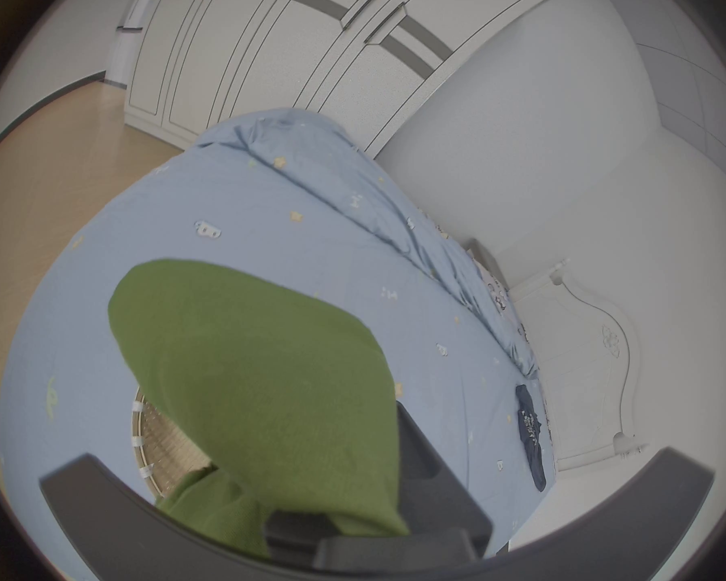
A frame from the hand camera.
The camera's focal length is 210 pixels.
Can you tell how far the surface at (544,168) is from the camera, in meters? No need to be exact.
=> 1.17m
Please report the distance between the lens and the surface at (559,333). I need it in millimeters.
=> 1091mm
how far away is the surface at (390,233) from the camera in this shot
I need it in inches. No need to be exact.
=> 26in
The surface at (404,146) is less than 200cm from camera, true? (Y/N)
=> Y
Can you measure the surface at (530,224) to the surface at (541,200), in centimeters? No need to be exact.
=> 26cm
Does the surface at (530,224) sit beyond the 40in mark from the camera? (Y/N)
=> Y
